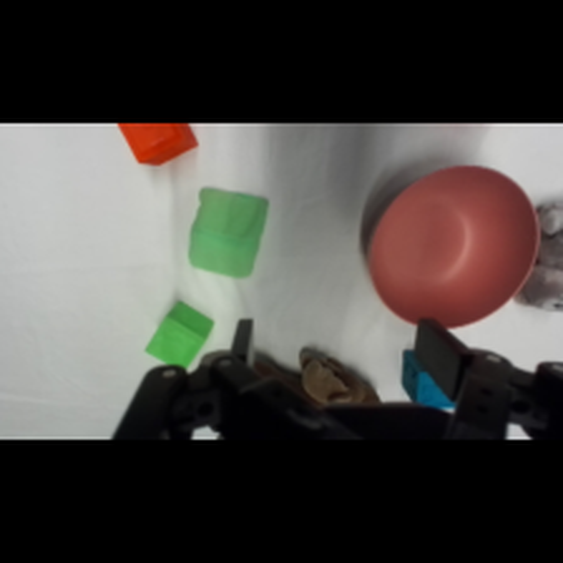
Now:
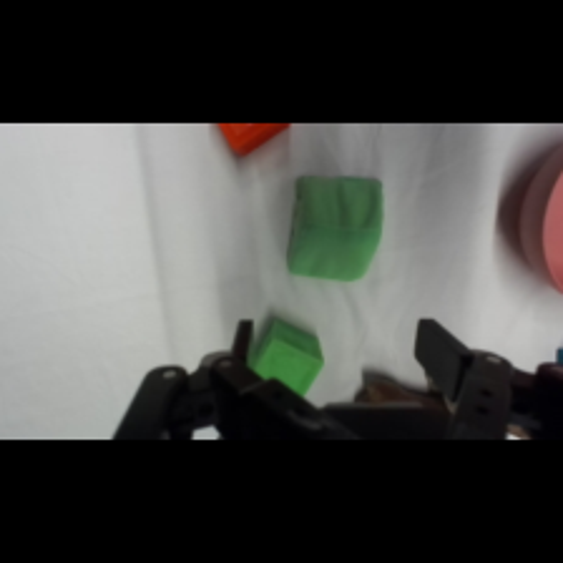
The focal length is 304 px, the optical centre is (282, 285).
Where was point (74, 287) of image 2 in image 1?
[5, 256]
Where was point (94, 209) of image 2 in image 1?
[27, 192]
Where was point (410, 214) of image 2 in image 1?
[292, 230]
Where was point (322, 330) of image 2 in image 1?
[218, 315]
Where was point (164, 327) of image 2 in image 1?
[84, 299]
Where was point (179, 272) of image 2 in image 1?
[99, 254]
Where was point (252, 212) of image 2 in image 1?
[163, 211]
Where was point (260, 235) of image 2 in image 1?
[169, 231]
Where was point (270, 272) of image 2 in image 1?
[176, 263]
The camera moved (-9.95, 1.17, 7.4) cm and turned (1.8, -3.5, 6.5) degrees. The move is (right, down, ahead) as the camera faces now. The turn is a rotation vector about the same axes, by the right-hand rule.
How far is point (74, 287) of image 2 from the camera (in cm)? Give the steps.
Match in image 1: (5, 256)
Lens distortion: small
With the camera's turn undone = (5, 256) rotated by (-1.8, 3.5, -6.5) degrees = (37, 296)
Disparity in x = 37 - 74 = -37 px
Pixels from centre = 37 - 282 = -245 px
Depth = (focal length * move right - pixels from centre * move ahead) / disparity = (304 * (-9.95) - (-245) * 7.4) / (-37) = (-3024.8 - (-1813)) / (-37) = -1211.8 / (-37) = 32.8 cm
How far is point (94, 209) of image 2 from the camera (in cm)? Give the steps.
Match in image 1: (27, 192)
Lens distortion: small
With the camera's turn undone = (27, 192) rotated by (-1.8, 3.5, -6.5) degrees = (51, 233)
Disparity in x = 51 - 94 = -43 px
Pixels from centre = 51 - 282 = -231 px
Depth = (focal length * move right - pixels from centre * move ahead) / disparity = (304 * (-9.95) - (-231) * 7.4) / (-43) = (-3024.8 - (-1709.4)) / (-43) = -1315.4 / (-43) = 30.6 cm
